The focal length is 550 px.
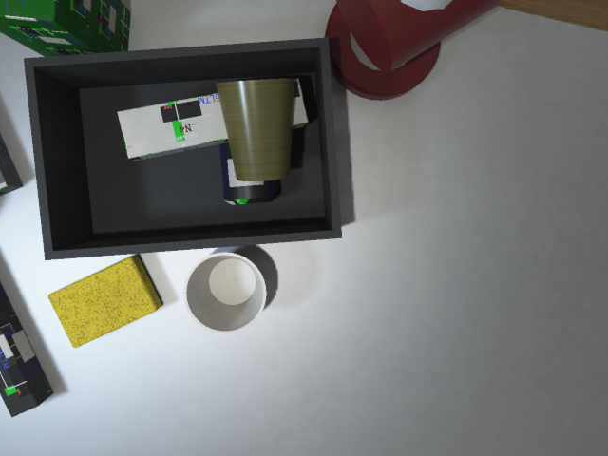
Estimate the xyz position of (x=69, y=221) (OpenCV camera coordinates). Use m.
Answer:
(-0.255, -0.007, 0.599)

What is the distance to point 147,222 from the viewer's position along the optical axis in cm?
66.8

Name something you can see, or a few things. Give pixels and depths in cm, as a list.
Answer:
- box (58, 24): 46.4 cm
- cup (224, 293): 67.5 cm
- sponge (105, 300): 64.2 cm

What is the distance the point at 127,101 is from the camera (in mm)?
658

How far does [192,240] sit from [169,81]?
0.21 metres

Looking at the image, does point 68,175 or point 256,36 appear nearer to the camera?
point 68,175

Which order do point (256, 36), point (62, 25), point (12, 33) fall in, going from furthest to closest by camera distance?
point (256, 36), point (12, 33), point (62, 25)

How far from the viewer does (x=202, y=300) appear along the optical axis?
640mm

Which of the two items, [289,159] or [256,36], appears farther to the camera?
[256,36]

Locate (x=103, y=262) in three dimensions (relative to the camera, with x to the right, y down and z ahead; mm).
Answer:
(-246, 43, 673)

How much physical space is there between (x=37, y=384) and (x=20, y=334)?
2.48 inches

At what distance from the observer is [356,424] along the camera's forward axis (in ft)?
2.28

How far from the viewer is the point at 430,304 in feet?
2.25

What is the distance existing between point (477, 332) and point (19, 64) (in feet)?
2.12

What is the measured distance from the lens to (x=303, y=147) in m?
0.67

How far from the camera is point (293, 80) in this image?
549 millimetres

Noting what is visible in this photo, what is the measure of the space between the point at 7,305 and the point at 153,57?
0.36 metres

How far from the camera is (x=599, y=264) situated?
689mm
